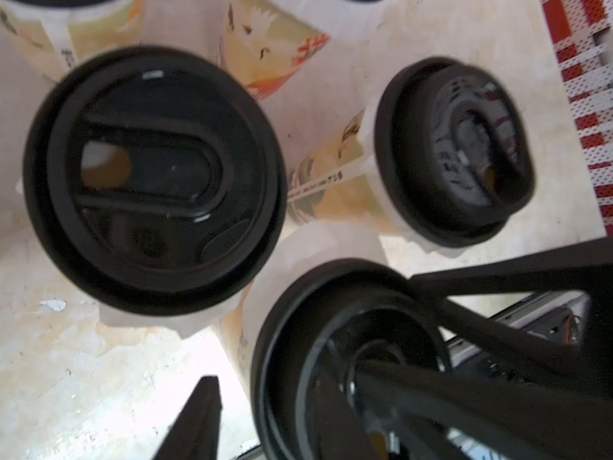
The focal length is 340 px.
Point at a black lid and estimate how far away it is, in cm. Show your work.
Location: (154, 170)
Endpoints: (87, 63), (221, 300)
Apparent size = √((221 − 87)² + (300 − 63)²) = 272 px
True size ≈ 8.5 cm
Depth = focal length × true size / apparent size = 340 × 8.5 / 272 = 10.6 cm
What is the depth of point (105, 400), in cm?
25.3
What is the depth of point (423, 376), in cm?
10.4
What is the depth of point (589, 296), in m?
0.114
